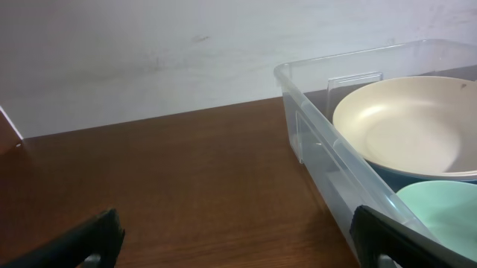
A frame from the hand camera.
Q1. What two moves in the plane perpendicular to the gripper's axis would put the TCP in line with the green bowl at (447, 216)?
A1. Right by 8.0 inches, down by 4.0 inches.

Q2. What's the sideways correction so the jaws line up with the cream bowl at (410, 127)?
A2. Right by 10.5 inches.

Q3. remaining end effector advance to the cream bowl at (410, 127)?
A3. Approx. 10.7 inches.

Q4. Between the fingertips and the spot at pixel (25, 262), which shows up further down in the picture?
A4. The spot at pixel (25, 262).

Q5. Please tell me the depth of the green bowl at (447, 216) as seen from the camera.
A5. Approx. 9.2 inches.

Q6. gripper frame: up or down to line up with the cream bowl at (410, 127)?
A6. Down.

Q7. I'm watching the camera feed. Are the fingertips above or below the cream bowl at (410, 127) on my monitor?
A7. Below.

